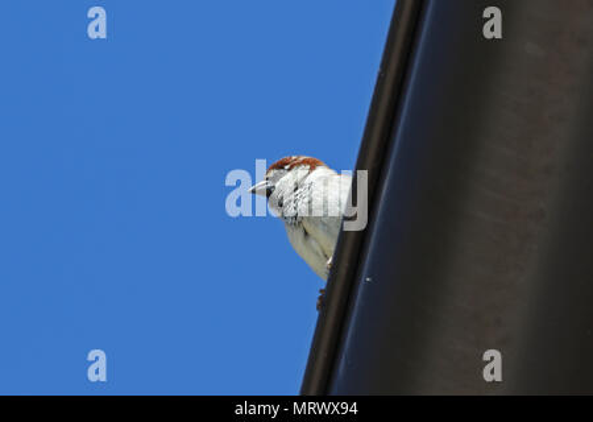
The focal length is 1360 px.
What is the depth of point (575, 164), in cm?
32.0
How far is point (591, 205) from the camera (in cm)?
32.1
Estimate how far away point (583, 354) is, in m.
0.322
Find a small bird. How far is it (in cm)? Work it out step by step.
Location: (307, 207)
Opposite edges: (291, 156), (319, 307)
Size in pixels = √((319 - 291)² + (307 - 156)²) = 154 px
Real size ≈ 6.9 cm
Depth = focal length × real size / size in pixels = 1360 × 6.9 / 154 = 60.9 cm
